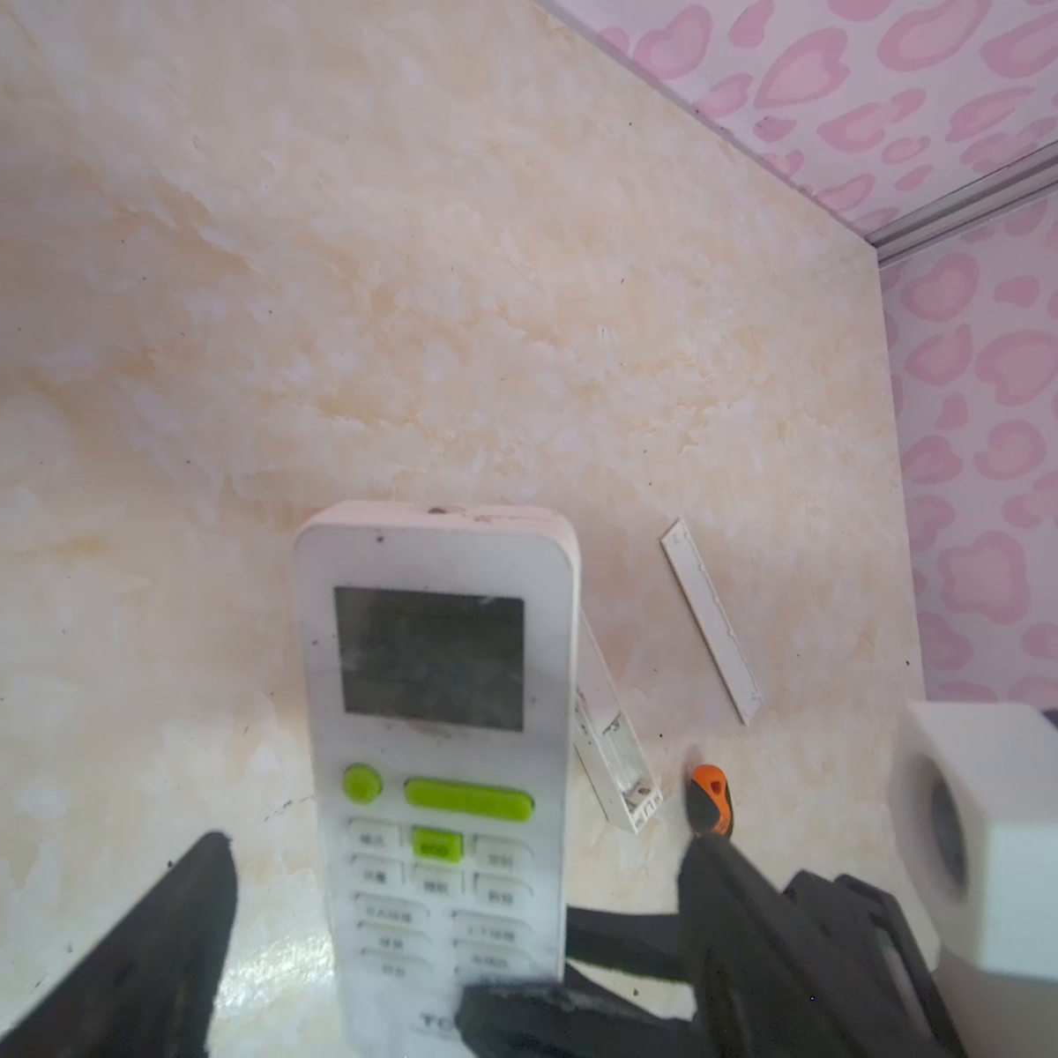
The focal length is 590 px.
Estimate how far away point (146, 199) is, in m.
0.254
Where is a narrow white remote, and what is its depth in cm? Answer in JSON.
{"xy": [435, 592], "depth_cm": 10.0}
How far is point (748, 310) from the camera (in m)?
0.513
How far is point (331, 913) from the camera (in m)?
0.135
